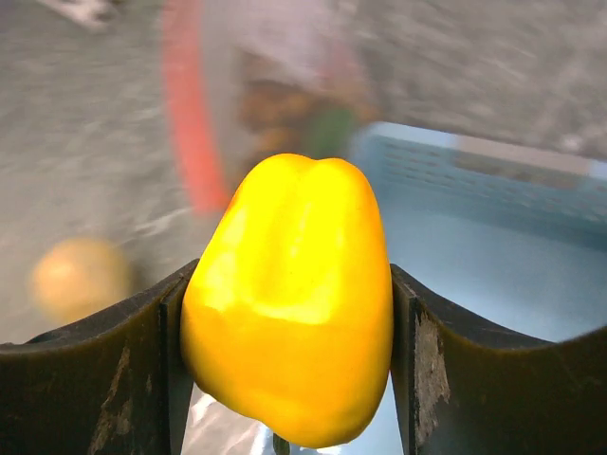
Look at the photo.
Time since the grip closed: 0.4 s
(1) In terms of distance from the camera, does pixel x=177, y=394 exceed pixel x=113, y=336? Reply YES or NO.
Solution: YES
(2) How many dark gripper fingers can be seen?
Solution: Two dark gripper fingers can be seen.
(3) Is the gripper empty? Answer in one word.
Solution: No
(4) farther from camera: the yellow bell pepper seen at x=289, y=285 or the light blue tray seen at x=493, y=246?
Solution: The more distant is the light blue tray.
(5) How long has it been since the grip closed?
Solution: It has been 0.4 s since the grip closed.
(6) What's the distance from my viewpoint to pixel x=30, y=278?
Solution: Close to 41.6cm.
(7) Estimate, in the real 3D scene, the distance from the light blue tray seen at x=493, y=246 to pixel x=30, y=278.
Solution: It comes to 48.0cm.
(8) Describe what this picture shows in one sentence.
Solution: A gripper with two dark fingers holds a shiny yellow-orange bell pepper, with a light blue bin and a grey surface blurred behind it.
